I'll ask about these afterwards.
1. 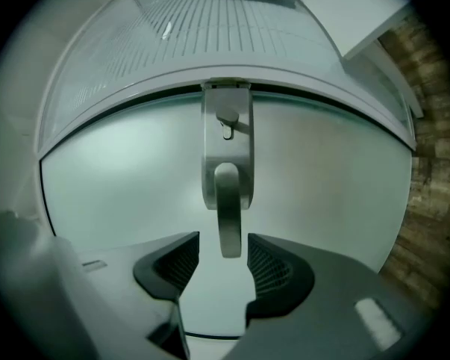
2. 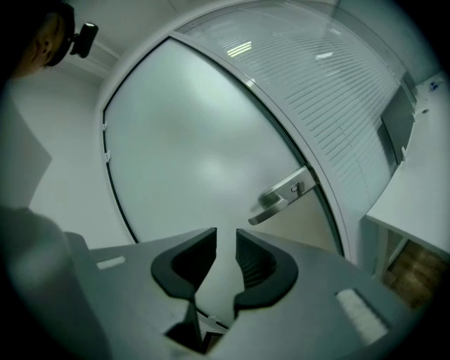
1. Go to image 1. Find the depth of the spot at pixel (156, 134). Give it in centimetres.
15.3 centimetres
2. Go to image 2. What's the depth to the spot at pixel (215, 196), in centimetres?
34.5 centimetres
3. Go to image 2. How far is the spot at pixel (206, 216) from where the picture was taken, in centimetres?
35.6 centimetres
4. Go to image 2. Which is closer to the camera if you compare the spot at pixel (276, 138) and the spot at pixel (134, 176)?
the spot at pixel (276, 138)
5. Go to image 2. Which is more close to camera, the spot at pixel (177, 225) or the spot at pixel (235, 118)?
the spot at pixel (235, 118)
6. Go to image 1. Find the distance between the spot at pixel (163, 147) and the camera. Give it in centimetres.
15.6 centimetres
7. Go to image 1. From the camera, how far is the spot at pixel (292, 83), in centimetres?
10.9 centimetres
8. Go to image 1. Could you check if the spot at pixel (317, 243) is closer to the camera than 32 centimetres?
yes
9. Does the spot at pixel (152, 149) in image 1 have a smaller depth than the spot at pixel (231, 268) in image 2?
yes
